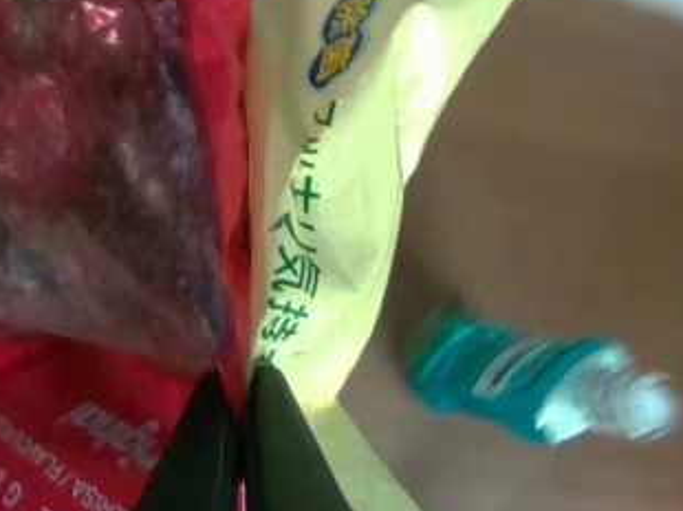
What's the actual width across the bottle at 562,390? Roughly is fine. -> 6 centimeters
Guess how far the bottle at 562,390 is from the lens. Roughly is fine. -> 38 centimeters
